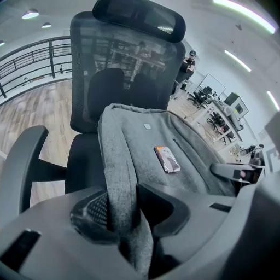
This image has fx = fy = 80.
Of pixel 176,167 and the chair @ 118,81, which lies nearer to the camera? Answer in a sentence.
Answer:
In this photo, of pixel 176,167 and the chair @ 118,81, the one closer to the camera is pixel 176,167.
Tell me how far it is between the bag @ 173,142 and the chair @ 118,81. Answer in a sentence.
Answer:
Measured in 3D, the distance from the bag @ 173,142 to the chair @ 118,81 is 289 mm.
Camera-to-bag @ 173,142 range? Answer in a sentence.
Answer:
The distance from the camera to the bag @ 173,142 is 232 mm.
